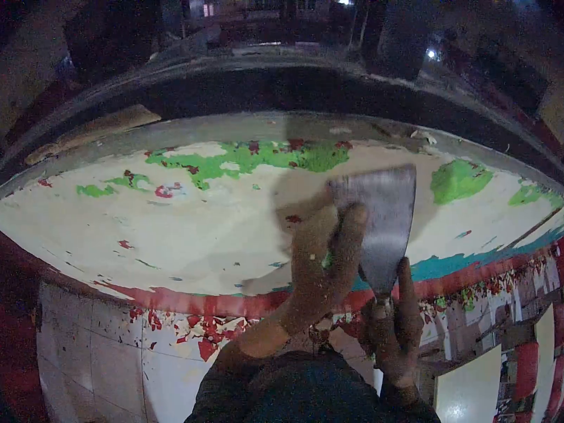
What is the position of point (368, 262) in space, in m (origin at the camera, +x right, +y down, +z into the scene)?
(0.077, 0.045, 0.179)

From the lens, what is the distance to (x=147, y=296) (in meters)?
1.21

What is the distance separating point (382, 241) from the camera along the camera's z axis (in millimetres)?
171

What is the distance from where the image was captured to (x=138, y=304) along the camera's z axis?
120.1 cm

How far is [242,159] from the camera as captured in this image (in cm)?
14.5

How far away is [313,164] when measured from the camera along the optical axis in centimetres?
15.1

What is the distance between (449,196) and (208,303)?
4.542 feet

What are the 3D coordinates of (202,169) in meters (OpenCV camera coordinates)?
(-0.059, -0.031, 0.151)

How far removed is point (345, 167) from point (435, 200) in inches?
4.96

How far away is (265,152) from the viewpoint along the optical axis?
0.14 meters

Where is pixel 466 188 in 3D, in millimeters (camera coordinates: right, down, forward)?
(199, -27, 172)

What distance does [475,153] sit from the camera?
0.481ft

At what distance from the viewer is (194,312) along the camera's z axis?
120.7cm

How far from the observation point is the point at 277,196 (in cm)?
18.0
